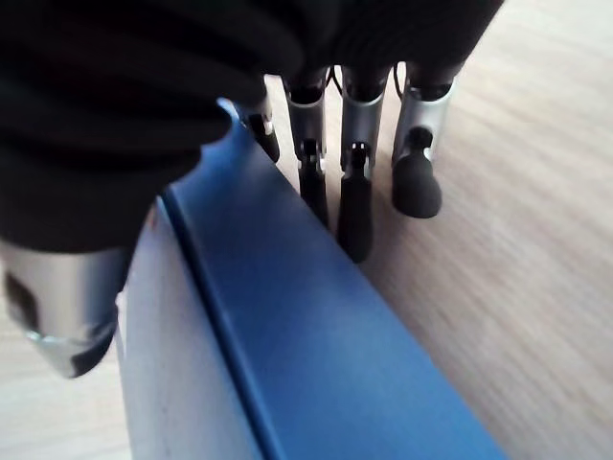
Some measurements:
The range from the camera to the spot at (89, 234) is 6.6 cm.
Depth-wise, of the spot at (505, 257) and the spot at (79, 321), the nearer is the spot at (79, 321).
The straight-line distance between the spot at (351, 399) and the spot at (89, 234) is 6.7 cm.
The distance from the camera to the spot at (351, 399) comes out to 6.6 cm.
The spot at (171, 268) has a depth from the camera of 9.4 cm.
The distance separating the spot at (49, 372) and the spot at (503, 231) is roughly 23.9 cm.
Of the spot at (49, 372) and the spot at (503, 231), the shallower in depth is the spot at (503, 231).
